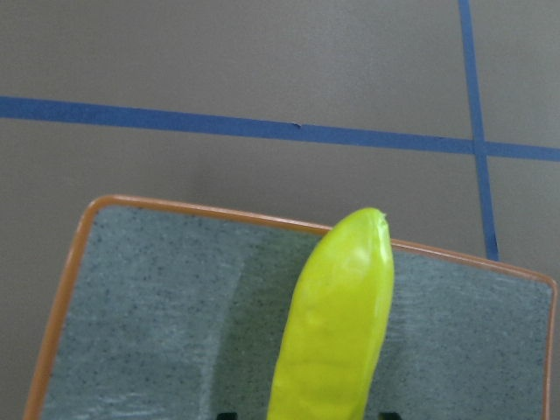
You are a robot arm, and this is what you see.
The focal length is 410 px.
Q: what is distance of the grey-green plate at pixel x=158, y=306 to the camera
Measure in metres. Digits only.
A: 0.141
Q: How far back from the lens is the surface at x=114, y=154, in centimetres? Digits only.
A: 19.5
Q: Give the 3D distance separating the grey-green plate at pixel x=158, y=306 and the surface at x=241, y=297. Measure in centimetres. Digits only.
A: 3.1
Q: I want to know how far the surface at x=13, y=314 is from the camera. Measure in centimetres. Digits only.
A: 17.2
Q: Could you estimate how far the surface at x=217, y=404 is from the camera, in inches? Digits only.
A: 6.0
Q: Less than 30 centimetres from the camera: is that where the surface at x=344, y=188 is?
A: yes
